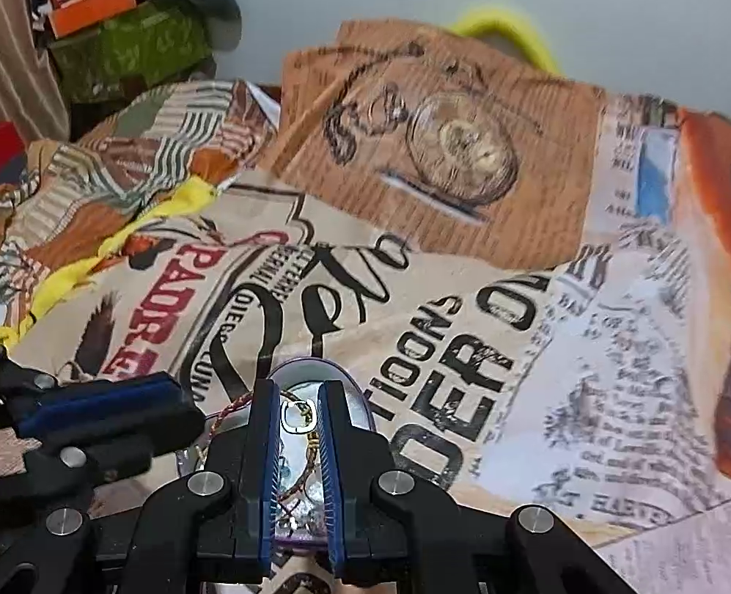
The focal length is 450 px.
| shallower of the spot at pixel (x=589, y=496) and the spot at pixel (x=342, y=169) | spot at pixel (x=589, y=496) |
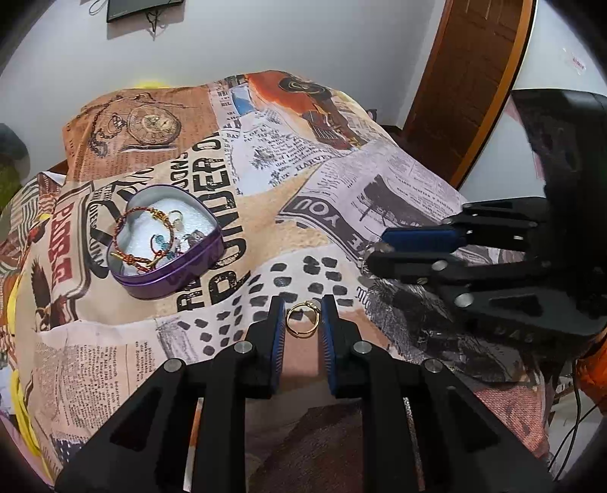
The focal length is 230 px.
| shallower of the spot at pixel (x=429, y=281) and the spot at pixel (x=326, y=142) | spot at pixel (x=429, y=281) |
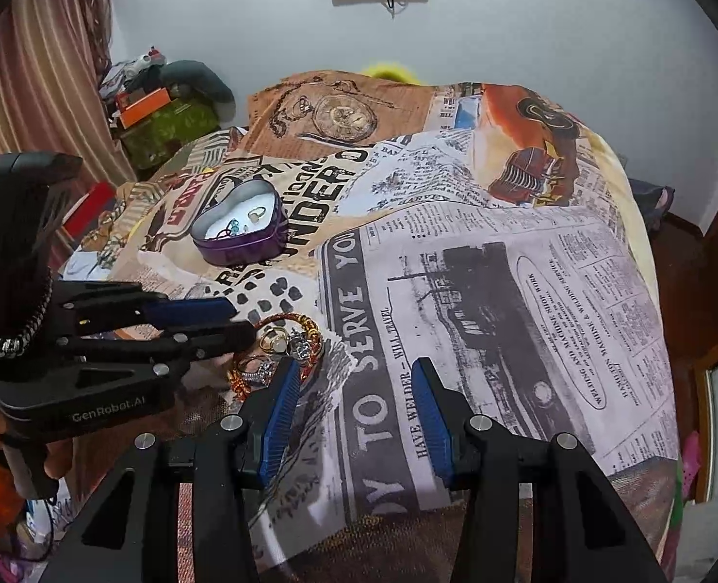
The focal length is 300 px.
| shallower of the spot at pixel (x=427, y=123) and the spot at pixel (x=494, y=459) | spot at pixel (x=494, y=459) |
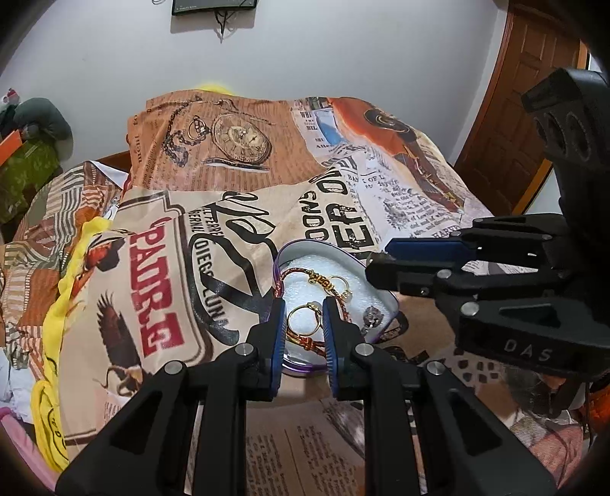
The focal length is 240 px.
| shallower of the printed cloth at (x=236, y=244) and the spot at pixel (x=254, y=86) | printed cloth at (x=236, y=244) |
